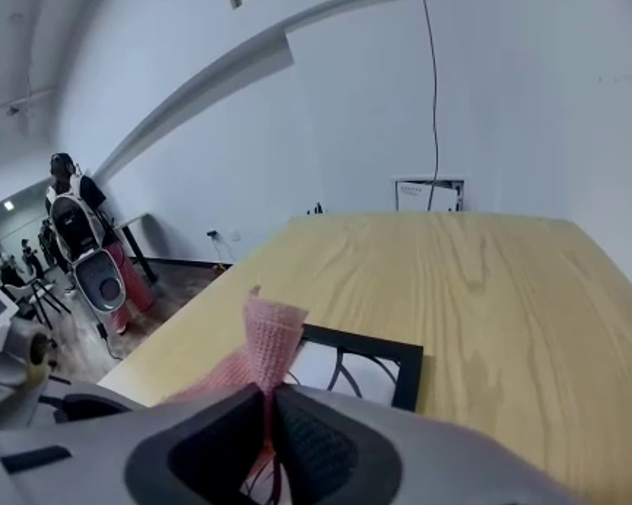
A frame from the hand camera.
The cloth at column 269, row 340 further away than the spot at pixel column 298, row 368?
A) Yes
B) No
B) No
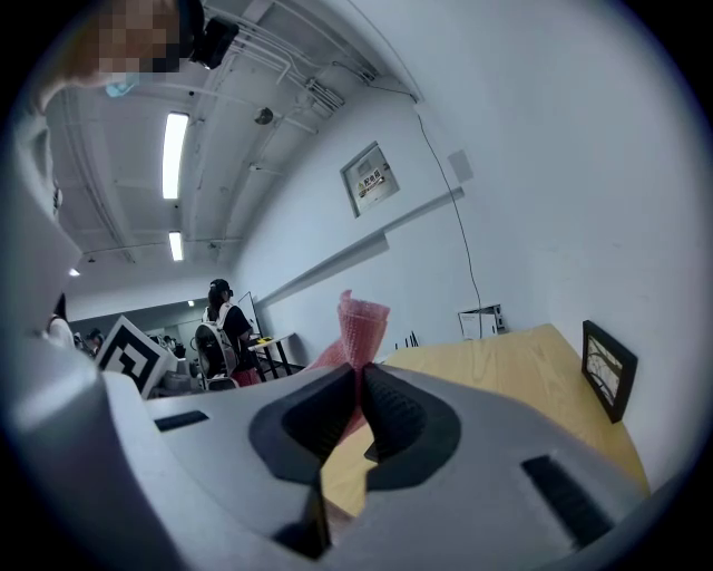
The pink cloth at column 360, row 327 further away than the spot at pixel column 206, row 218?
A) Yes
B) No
B) No
